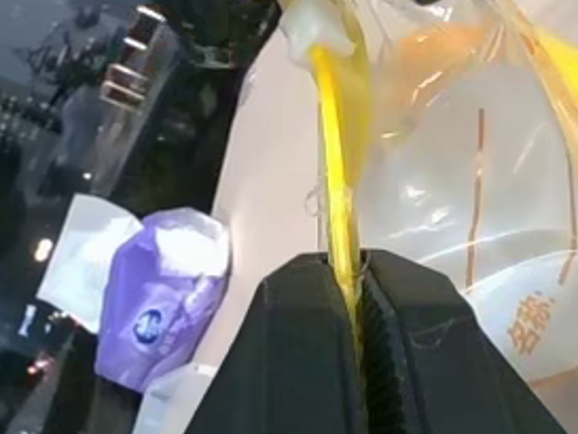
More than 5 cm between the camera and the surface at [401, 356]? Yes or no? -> yes
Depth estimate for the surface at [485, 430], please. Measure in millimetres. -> around 68 mm
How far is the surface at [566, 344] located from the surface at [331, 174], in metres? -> around 0.058 m
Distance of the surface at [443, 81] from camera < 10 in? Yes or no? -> yes
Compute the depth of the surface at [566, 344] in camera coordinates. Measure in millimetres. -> around 140 mm
